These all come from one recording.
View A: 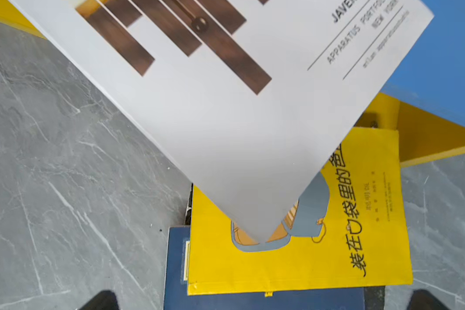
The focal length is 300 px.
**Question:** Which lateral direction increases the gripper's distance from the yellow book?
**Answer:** left

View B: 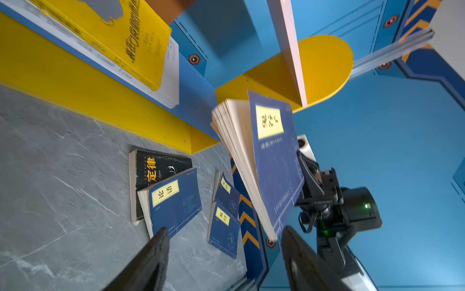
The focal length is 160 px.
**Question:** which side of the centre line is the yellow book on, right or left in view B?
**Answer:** left

